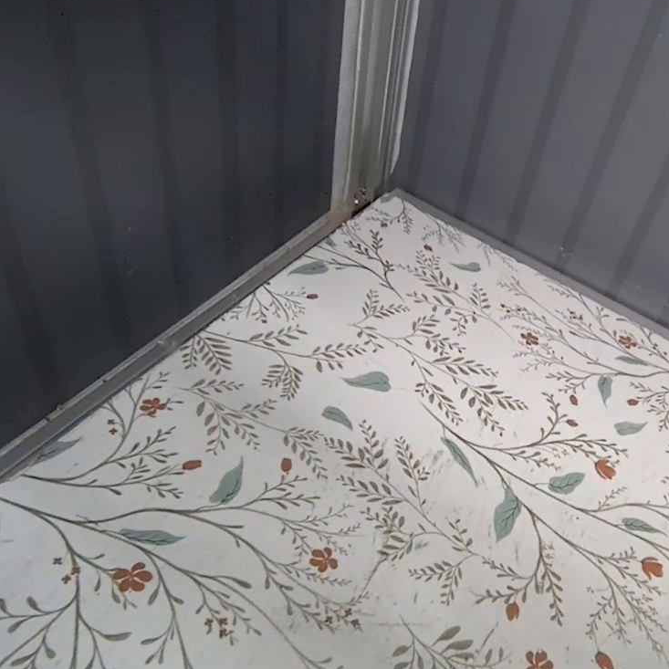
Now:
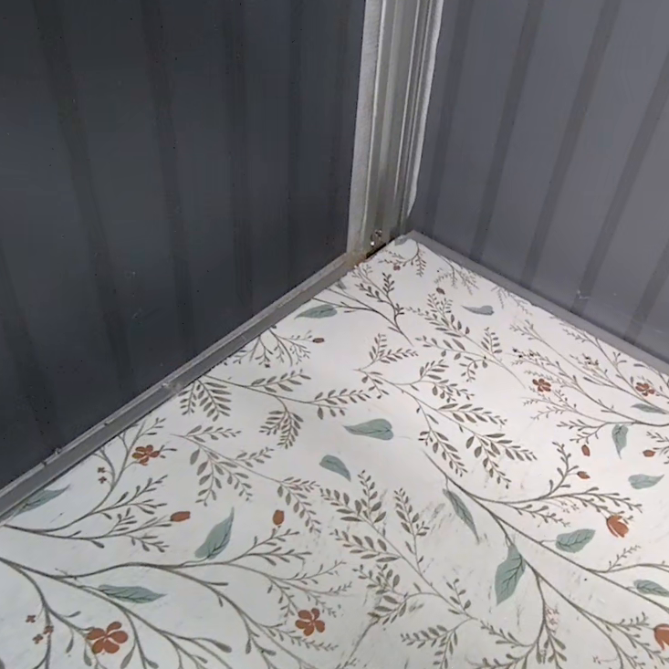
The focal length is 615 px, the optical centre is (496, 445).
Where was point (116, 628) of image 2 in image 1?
[140, 568]
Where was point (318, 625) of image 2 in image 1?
[331, 563]
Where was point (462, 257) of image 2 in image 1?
[446, 215]
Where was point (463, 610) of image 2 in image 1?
[465, 547]
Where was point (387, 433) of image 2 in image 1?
[384, 385]
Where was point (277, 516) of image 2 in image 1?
[285, 463]
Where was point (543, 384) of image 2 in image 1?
[531, 338]
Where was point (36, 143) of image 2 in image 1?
[36, 96]
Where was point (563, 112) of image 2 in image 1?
[547, 69]
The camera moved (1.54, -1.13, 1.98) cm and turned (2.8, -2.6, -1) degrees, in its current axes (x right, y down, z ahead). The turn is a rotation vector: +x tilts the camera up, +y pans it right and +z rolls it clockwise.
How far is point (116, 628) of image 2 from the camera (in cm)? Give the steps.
In image 1: (140, 568)
Lens distortion: small, but non-square pixels can throw off triangulation
Depth by eye: about 29.0 cm
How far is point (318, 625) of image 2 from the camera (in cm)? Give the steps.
In image 1: (331, 563)
Lens distortion: small, but non-square pixels can throw off triangulation
Depth by eye: about 31.5 cm
